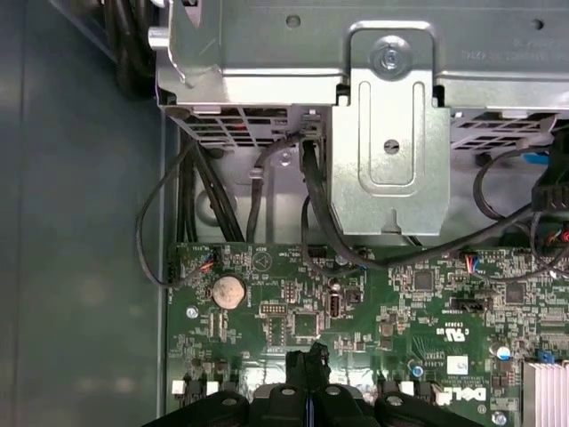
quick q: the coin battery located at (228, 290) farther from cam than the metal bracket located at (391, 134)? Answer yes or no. yes
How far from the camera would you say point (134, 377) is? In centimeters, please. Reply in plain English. 18.9 centimetres.
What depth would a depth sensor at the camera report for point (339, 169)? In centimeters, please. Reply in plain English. Roughly 14.5 centimetres from the viewpoint.
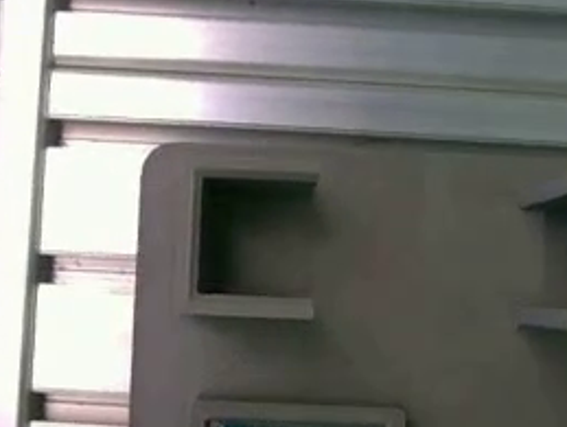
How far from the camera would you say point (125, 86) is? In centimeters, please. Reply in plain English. 25.5 centimetres.
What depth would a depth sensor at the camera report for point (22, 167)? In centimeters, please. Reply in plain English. Roughly 25.1 centimetres from the viewpoint.
